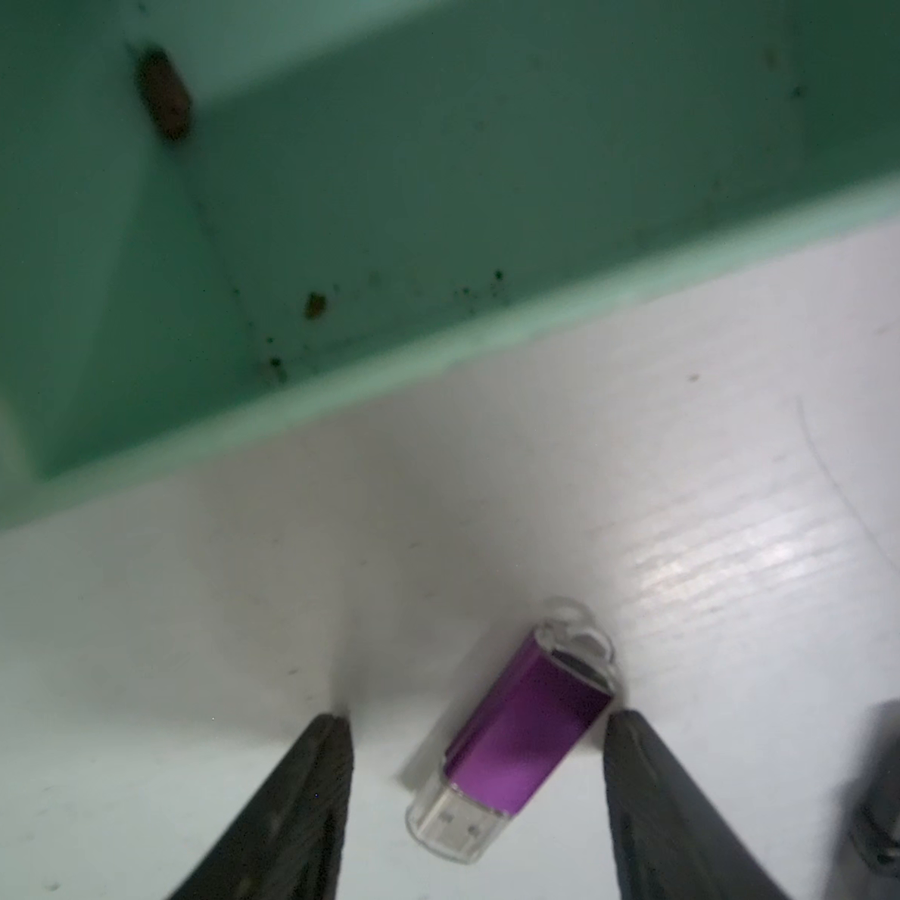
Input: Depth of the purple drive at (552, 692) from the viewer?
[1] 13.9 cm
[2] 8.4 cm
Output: 2
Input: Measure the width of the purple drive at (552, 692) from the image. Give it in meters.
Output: 0.016 m.
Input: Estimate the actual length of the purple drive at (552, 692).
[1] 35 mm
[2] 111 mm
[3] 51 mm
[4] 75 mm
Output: 3
